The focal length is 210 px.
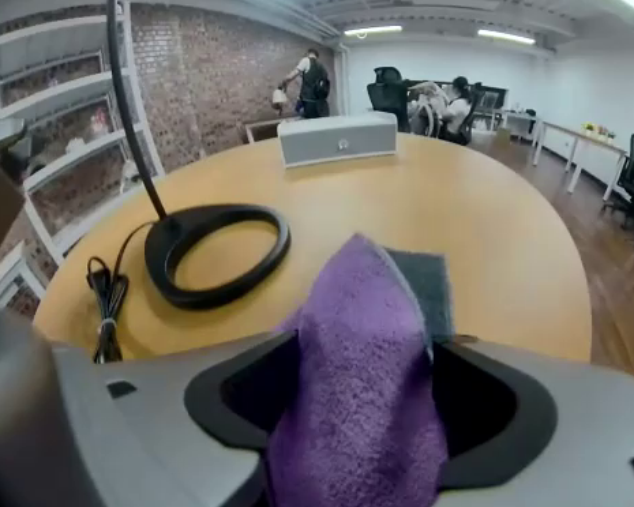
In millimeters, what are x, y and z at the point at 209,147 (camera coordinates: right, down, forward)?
(-1391, -1259, 2311)

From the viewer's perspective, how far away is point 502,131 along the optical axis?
265.1cm

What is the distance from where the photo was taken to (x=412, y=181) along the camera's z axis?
275mm

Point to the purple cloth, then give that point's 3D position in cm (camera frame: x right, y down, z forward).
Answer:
(360,327), at (1.7, 3.1, 8.2)

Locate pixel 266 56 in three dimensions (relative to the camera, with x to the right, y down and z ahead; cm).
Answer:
(-99.1, -308.0, 248.7)

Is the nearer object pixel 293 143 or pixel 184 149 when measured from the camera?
pixel 293 143

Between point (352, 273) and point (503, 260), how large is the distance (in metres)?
0.144

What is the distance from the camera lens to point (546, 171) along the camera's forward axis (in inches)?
64.18

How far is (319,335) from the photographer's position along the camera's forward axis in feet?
0.294

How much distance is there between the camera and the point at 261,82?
2.611m

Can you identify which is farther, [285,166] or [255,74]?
[255,74]

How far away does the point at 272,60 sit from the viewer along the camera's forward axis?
2.599 metres

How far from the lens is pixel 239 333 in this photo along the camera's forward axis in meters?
0.150

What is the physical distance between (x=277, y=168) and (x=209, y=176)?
0.651 feet

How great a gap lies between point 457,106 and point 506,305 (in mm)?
2560

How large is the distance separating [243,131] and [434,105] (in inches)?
99.82

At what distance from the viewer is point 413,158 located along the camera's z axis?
0.363 m
